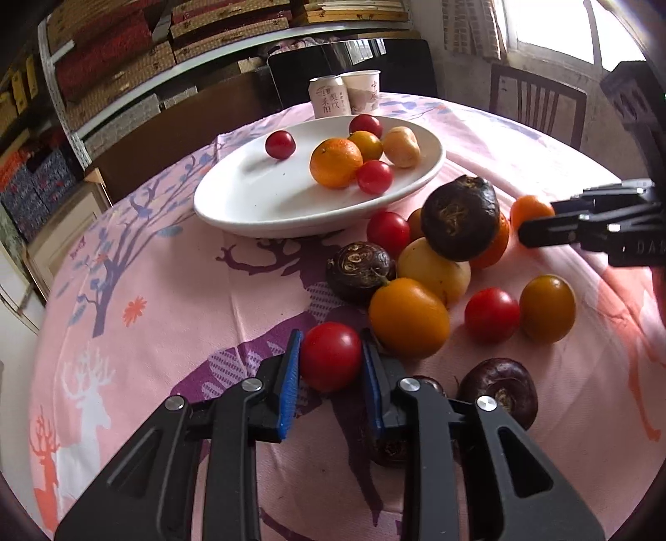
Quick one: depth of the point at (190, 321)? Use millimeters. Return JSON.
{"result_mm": 167}
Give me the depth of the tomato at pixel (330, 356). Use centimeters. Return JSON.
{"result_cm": 10.4}
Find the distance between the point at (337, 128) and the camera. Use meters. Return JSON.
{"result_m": 0.318}
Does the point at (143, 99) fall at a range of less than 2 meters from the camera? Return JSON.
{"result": true}
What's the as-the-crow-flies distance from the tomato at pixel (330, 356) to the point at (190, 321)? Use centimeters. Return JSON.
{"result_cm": 12.1}
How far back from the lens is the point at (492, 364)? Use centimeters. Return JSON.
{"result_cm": 9.4}
